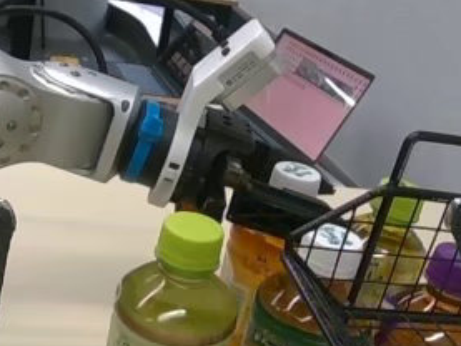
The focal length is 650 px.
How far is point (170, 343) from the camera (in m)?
0.301
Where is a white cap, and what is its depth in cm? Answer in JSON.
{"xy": [295, 177], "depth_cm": 37.7}
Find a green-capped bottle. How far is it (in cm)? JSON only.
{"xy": [173, 313], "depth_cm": 30.4}
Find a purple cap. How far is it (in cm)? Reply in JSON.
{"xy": [446, 273], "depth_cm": 32.7}
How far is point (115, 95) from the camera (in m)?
0.355
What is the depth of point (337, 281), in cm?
27.5
